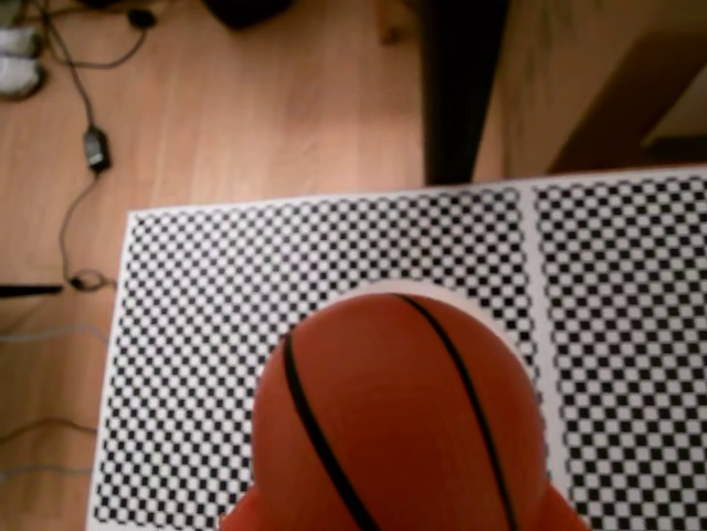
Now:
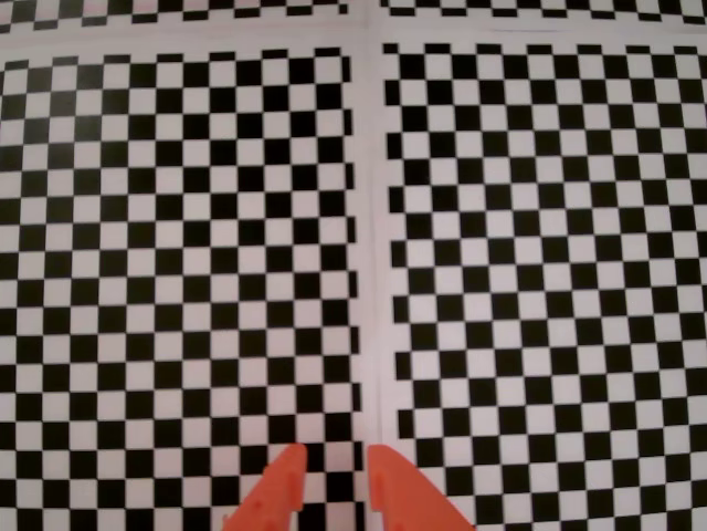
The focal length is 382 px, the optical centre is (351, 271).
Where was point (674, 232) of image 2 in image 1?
out of view
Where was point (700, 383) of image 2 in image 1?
out of view
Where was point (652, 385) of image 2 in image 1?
out of view
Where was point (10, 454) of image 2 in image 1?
out of view
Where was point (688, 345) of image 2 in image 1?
out of view
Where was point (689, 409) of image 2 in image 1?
out of view
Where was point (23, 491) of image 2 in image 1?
out of view
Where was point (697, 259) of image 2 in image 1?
out of view
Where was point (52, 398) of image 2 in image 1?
out of view
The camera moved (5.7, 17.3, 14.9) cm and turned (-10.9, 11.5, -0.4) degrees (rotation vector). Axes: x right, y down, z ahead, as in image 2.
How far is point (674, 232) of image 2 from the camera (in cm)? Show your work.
Same point in image 1: out of view, so can't triangulate
Depth by eye ~ 9.8 cm
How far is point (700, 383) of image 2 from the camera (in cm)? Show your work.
Same point in image 1: out of view, so can't triangulate
Depth by eye ~ 9.6 cm
